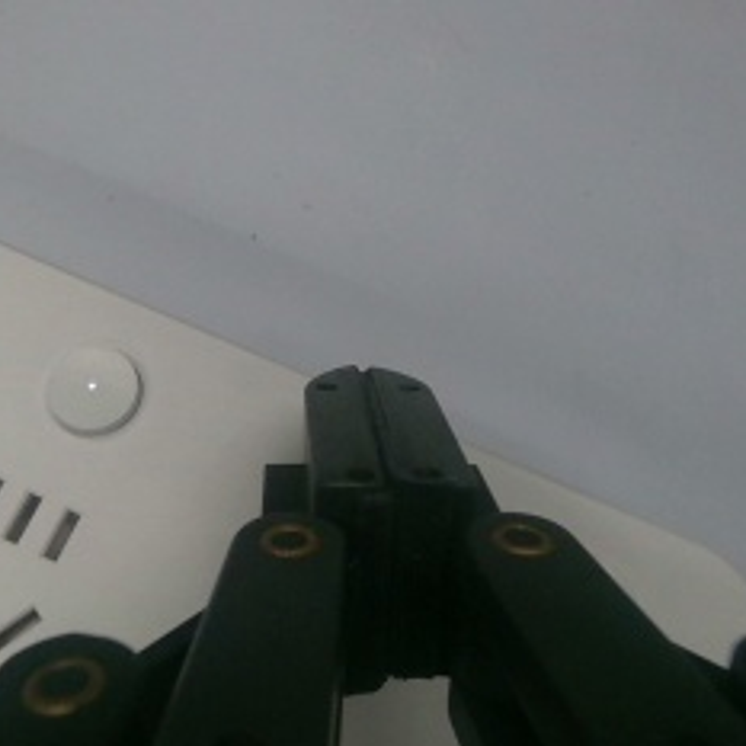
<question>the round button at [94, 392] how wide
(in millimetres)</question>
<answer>about 14 millimetres</answer>
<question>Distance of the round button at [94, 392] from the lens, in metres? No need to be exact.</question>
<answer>about 0.11 metres</answer>
